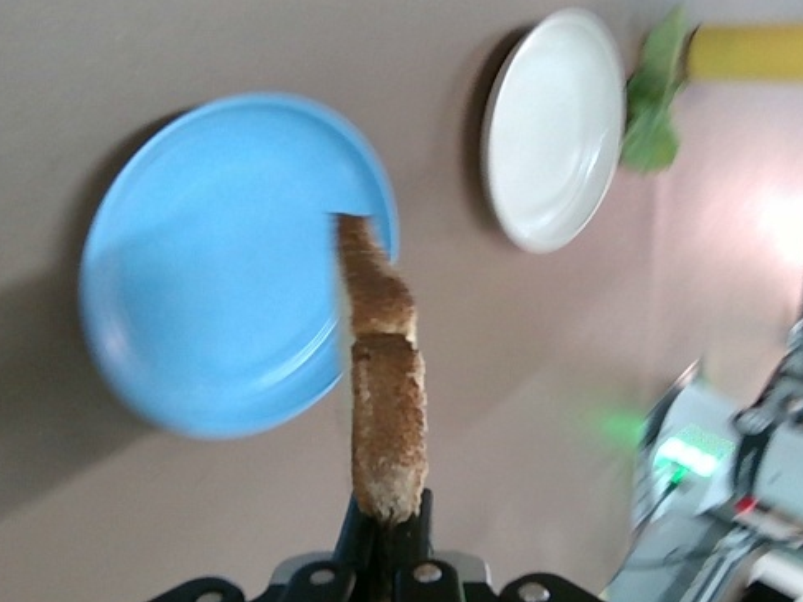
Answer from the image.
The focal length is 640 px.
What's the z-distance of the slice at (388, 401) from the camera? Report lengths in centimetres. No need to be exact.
The range from the camera to the slice at (388, 401) is 14 cm.
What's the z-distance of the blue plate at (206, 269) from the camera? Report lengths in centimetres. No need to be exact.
The range from the camera to the blue plate at (206, 269) is 36 cm.
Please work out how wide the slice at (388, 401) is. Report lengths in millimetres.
A grasp on the slice at (388, 401) requires a jaw opening of about 17 mm.
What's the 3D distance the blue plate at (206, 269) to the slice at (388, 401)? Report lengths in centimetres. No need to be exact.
The actual distance between the blue plate at (206, 269) and the slice at (388, 401) is close to 26 cm.
